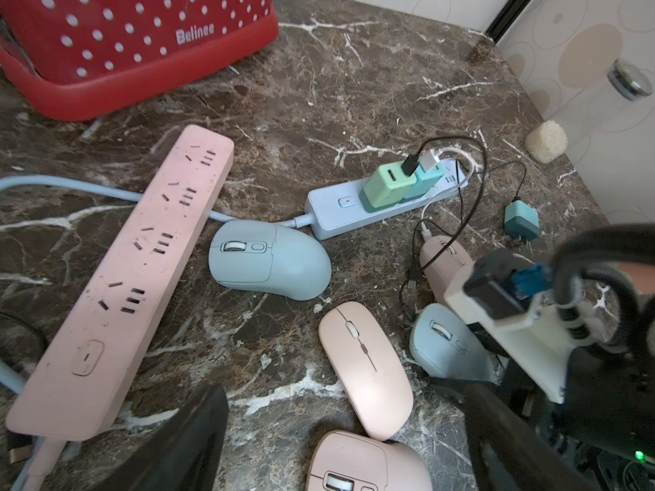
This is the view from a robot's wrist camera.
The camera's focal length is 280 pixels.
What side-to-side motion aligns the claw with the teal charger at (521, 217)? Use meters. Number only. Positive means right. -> 0.257
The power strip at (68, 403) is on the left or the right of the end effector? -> left
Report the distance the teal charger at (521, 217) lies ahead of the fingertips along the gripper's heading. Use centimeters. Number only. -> 30.3
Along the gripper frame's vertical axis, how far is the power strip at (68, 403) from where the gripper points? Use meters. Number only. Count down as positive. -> 0.055
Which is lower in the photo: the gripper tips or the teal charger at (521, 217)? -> the gripper tips
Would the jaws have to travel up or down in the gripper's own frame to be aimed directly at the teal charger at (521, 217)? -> down
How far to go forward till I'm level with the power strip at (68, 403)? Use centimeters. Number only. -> 3.7
